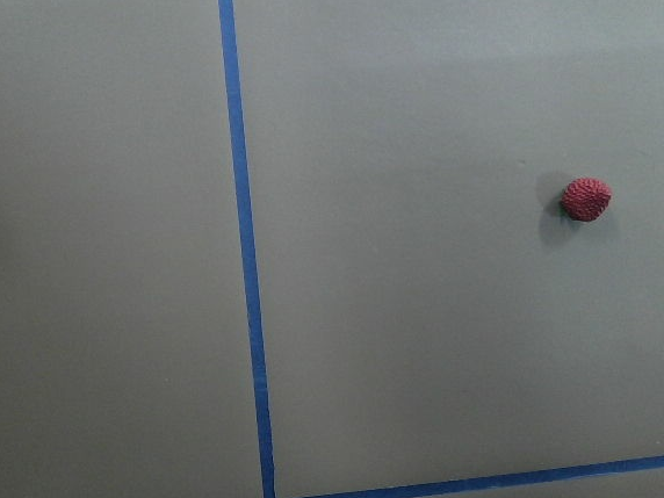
[request] Any idea how wide the strawberry at (585, 199) is, in centimetres? Number only.
[reply] 3.1
